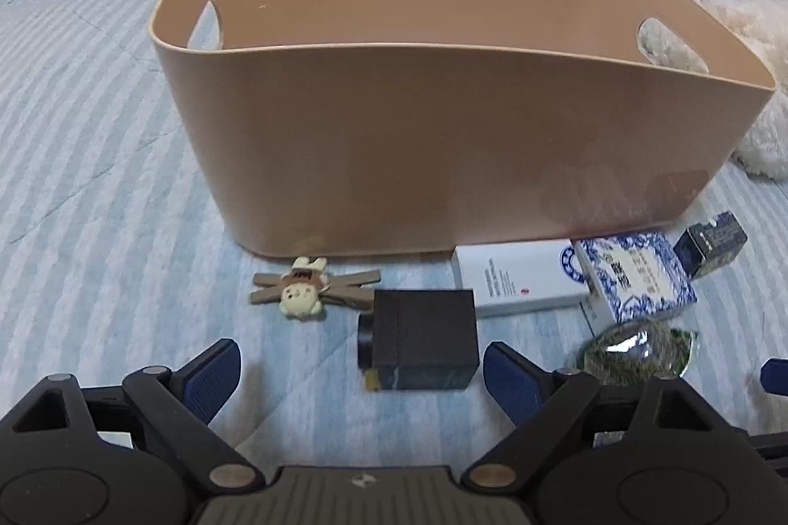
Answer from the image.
To pick up the black cube near (423, 340), how wide is it across in centimetres? Reply in plain English. Answer: My estimate is 4.3 centimeters.
Judging from the image, how far is the bin near (458, 150) from the black cube near (423, 340) in centimetres? Reply in plain English. Answer: Around 6.6 centimeters, point to point.
Which is the more faraway one, the bed near (37, 162) or the small bunny clip near (304, 293)? Reply in plain English. Answer: That's the bed.
